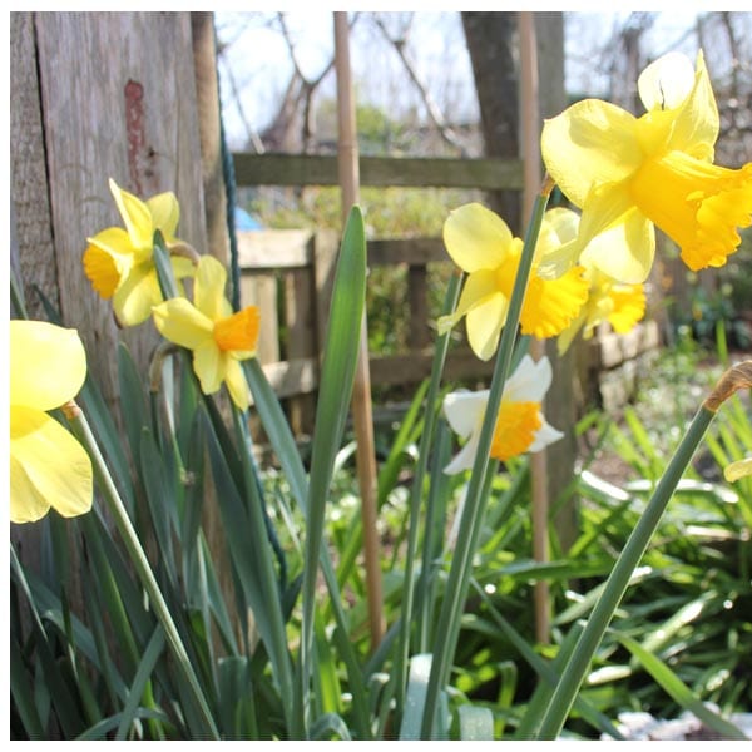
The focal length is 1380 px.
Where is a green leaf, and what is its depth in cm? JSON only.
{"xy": [330, 444], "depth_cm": 77.1}
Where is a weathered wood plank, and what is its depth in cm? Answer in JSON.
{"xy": [117, 141], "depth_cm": 98.5}
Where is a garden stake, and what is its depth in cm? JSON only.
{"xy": [364, 347], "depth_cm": 99.6}
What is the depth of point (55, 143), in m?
0.96
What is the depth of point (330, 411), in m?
0.77
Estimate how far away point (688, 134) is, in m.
0.70
